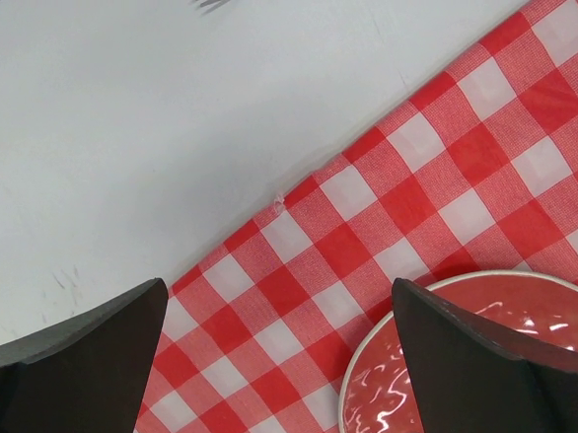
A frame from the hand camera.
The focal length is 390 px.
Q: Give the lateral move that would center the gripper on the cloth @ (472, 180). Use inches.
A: right: 5.3in
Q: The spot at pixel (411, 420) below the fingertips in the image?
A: yes
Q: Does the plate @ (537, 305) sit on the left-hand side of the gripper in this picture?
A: no
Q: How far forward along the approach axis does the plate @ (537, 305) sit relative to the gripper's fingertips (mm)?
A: around 51mm
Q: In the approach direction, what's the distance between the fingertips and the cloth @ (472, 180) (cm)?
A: around 12.0cm
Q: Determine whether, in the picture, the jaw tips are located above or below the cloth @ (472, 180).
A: below
